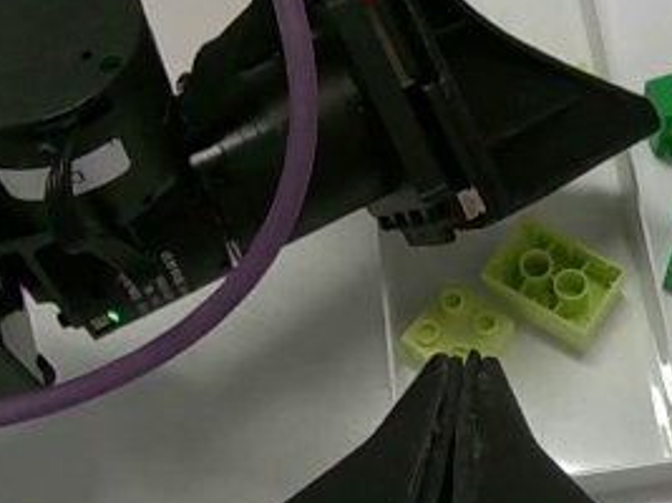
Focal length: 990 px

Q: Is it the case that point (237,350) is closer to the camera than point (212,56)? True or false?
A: false
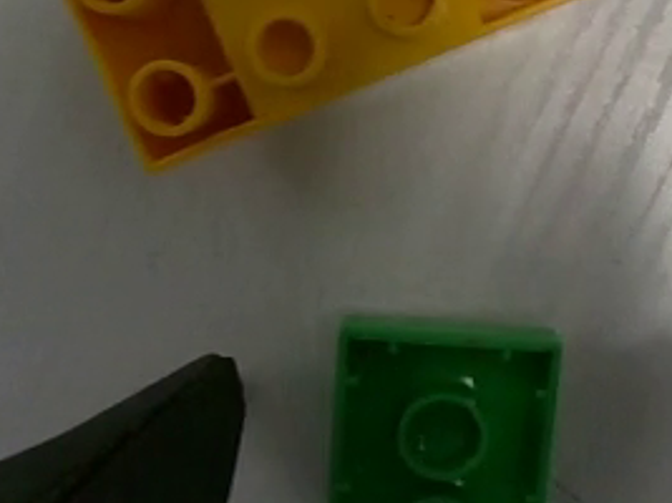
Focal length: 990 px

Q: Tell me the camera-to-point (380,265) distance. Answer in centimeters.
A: About 15 cm from the camera.
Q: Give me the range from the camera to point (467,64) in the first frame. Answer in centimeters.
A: Roughly 31 cm from the viewpoint.
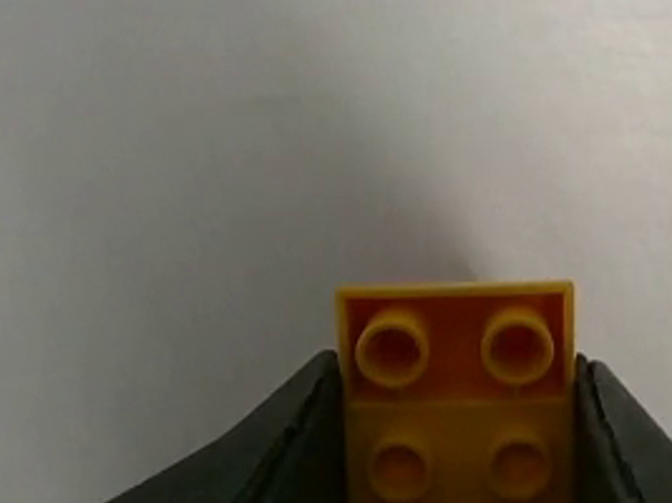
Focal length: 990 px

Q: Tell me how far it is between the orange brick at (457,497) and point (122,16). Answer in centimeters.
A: Just about 11 cm.
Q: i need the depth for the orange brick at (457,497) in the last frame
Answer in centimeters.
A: 14 cm, roughly.
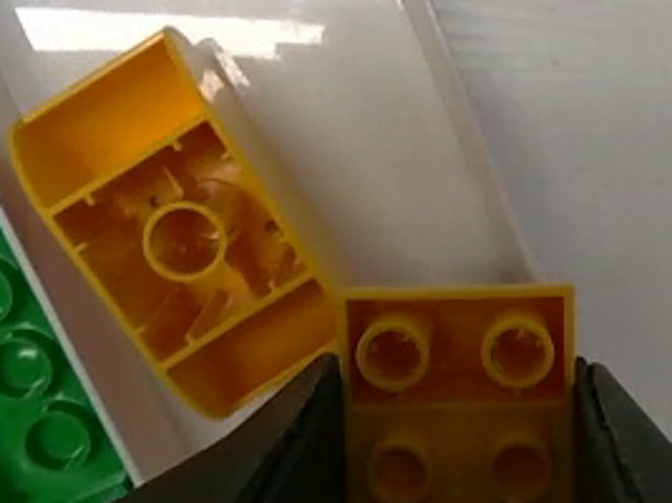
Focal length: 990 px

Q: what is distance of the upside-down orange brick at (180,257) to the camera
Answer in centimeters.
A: I'd say 17 cm.
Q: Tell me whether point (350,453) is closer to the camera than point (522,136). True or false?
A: true
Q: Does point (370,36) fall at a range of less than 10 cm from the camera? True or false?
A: false
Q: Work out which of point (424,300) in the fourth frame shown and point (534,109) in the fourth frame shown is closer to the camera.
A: Closer: point (424,300) in the fourth frame shown
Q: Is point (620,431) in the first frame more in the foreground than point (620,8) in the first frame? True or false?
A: true
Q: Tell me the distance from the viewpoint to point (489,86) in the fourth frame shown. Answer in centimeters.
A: About 20 cm.
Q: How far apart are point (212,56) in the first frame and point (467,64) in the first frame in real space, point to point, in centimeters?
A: The distance is about 8 cm.
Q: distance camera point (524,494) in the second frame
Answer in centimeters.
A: 14 cm or so.
